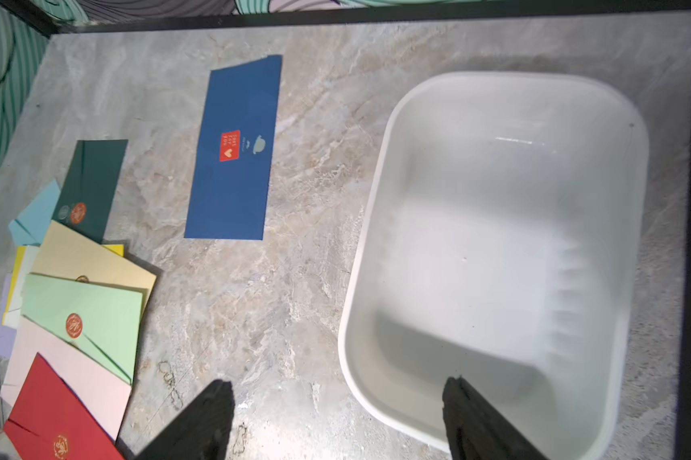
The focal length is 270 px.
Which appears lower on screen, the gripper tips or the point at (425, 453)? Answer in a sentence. In the camera image, the point at (425, 453) appears lower than the gripper tips.
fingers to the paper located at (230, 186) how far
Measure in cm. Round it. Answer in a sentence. The paper located at (230, 186) is located 28 centimetres from the end effector's fingertips.
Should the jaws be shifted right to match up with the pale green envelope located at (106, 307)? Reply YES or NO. NO
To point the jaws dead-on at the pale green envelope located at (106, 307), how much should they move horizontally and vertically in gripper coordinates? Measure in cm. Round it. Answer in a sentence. The in-plane displacement from the gripper axis to the pale green envelope located at (106, 307) amounts to 28 centimetres to the left and 13 centimetres down.
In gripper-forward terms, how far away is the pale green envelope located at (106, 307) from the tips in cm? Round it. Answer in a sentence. Only counting the approach direction, the pale green envelope located at (106, 307) is forward of the fingertip plane by 20 centimetres.
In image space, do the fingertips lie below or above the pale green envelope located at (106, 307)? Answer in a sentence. In the frame, the fingertips are below the pale green envelope located at (106, 307).
